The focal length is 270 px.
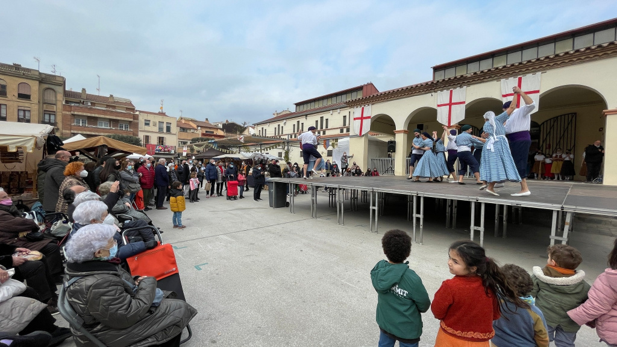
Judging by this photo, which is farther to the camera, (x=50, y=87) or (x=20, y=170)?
(x=50, y=87)

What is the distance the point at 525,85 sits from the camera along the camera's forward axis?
36.0ft

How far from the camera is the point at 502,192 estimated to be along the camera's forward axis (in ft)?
19.0

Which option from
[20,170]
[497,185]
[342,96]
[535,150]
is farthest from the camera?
[342,96]

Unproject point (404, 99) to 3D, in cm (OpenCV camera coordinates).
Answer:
(545, -418, 1512)

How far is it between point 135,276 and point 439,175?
8784mm

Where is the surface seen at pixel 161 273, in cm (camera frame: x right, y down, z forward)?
(-155, 106, 282)

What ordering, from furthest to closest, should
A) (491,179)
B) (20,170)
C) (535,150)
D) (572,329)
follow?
(535,150) → (20,170) → (491,179) → (572,329)

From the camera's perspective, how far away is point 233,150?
2673 cm

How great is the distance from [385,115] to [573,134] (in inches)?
373

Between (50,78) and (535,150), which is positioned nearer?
(535,150)

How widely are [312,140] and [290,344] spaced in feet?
23.5

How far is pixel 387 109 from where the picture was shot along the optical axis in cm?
1587

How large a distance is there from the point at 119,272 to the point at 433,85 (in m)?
15.1

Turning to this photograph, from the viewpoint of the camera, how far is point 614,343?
6.16 ft

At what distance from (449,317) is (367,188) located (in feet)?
16.4

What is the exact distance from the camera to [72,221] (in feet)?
12.6

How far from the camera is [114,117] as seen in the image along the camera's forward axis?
137ft

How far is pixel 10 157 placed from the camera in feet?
29.0

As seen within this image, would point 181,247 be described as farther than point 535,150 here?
No

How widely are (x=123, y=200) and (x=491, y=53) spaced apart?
2224cm

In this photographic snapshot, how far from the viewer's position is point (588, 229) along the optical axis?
7117 mm

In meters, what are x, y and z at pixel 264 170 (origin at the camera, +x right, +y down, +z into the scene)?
(-2.39, -0.18, 14.41)
